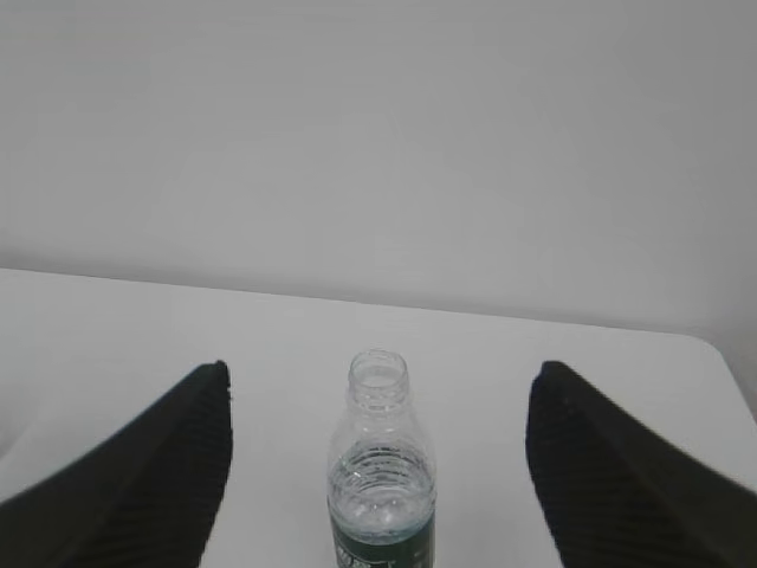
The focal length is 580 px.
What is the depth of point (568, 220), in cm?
52.9
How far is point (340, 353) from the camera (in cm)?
54.5
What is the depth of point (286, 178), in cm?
55.3
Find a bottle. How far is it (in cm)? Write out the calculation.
Pixel: (381, 475)
Edge pixels: (329, 458), (433, 458)
Apparent size = 433 - 329 = 104 px
Actual size ≈ 5.8 cm
Distance from the camera = focal length · actual size / apparent size = 580 · 5.8 / 104 = 32.3 cm
